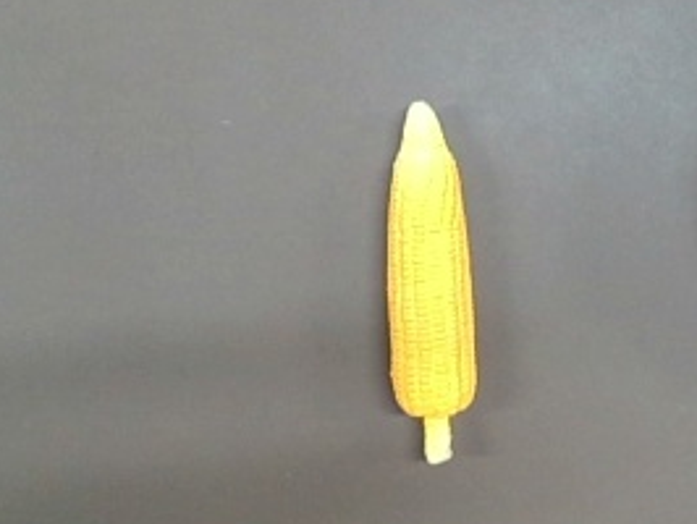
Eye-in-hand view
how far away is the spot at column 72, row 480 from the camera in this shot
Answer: 640 mm
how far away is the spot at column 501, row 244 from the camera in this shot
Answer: 603 mm
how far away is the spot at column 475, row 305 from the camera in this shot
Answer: 608 mm
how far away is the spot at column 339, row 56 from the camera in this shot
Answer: 604 mm
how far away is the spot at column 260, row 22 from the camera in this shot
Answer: 606 mm
